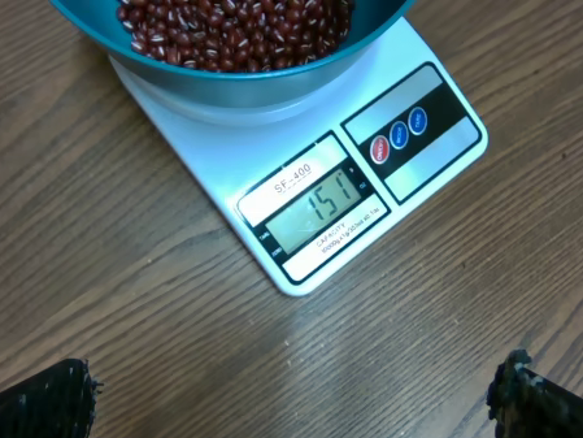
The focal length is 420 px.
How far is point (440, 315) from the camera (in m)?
0.242
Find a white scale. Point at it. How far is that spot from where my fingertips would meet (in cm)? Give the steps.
Where the fingertips would meet: at (295, 384), depth ≈ 9.5 cm
White scale: at (316, 168), depth ≈ 22.7 cm
Ahead = object depth − fingertip depth = 22.7 − 9.5 = 13.2 cm
Right of the fingertips ≈ 1.0 cm
Down from the fingertips ≈ -7.0 cm
Straight-line distance = √(ahead² + right² + down²) = √(13.2² + 1.0² + (-7.0)²) = 15.0 cm
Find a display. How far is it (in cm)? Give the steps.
Position in the image: (333, 195)
Edge pixels: (275, 239), (351, 182)
Size in the image = √((351 − 275)² + (239 − 182)²) = 95 px
Real size ≈ 5.2 cm
Distance = focal length × real size ÷ size in the image = 420 × 5.2 ÷ 95 = 23.0 cm
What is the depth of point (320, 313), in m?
0.235
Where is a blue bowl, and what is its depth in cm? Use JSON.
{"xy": [226, 90], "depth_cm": 15.9}
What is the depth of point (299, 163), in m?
0.226
